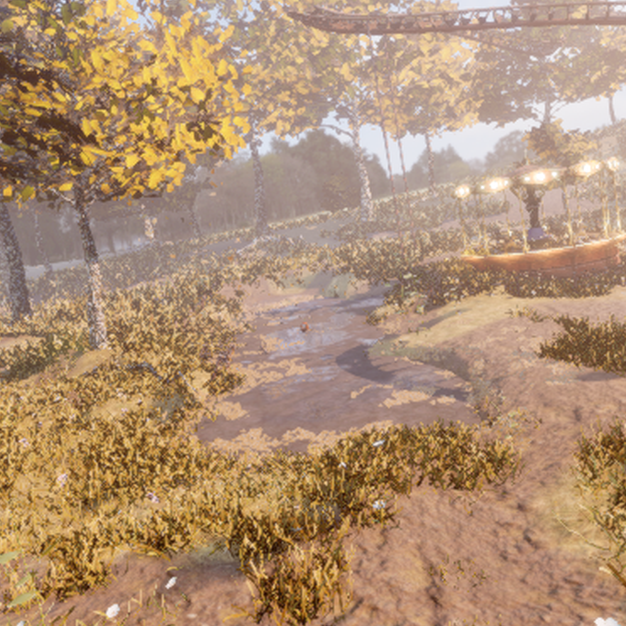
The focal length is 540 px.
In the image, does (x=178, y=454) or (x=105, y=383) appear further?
(x=105, y=383)

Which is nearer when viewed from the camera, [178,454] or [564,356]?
[178,454]

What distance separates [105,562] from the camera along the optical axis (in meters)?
8.22

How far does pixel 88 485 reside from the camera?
11274mm

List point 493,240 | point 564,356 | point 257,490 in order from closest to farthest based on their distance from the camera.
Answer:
point 257,490 < point 564,356 < point 493,240

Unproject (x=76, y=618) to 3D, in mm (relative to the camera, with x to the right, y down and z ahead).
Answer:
(-3034, 3871, 6807)

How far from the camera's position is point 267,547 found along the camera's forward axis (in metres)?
7.90

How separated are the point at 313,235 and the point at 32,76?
53796 millimetres

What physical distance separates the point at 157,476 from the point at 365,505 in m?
5.01

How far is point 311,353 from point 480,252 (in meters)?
13.4

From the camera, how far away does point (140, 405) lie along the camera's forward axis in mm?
15838

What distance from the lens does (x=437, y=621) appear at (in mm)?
6262

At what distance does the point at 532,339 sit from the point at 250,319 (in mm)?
18383

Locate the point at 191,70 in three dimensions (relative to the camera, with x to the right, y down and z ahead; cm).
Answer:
(-423, -839, 1776)

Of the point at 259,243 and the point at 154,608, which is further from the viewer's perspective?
the point at 259,243

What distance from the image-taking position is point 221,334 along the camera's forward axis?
26.5 metres

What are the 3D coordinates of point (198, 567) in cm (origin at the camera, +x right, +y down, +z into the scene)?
(-164, 353, 762)

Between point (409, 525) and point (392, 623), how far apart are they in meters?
2.03

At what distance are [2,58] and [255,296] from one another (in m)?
26.4

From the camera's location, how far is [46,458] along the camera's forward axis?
40.6 ft

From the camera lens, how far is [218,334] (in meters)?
28.3

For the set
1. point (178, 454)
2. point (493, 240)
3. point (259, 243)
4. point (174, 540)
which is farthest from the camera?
point (259, 243)

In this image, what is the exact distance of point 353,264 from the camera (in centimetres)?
3815
